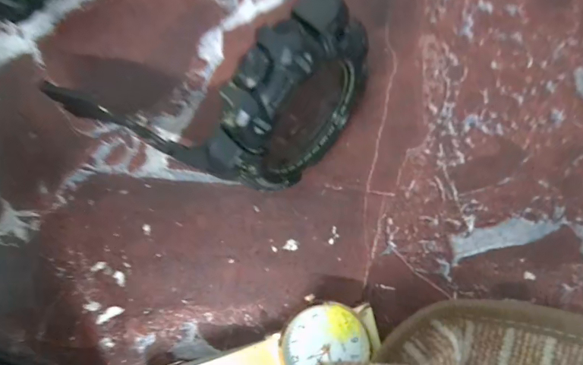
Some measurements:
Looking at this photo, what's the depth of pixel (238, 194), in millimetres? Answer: I'd say 190 mm.
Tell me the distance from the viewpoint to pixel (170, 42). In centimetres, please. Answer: It's roughly 20.0 cm from the lens.
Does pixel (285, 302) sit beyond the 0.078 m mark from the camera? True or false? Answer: True
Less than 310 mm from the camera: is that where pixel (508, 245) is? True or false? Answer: True
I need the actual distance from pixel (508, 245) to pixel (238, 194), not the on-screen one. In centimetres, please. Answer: That's roughly 9.4 cm.
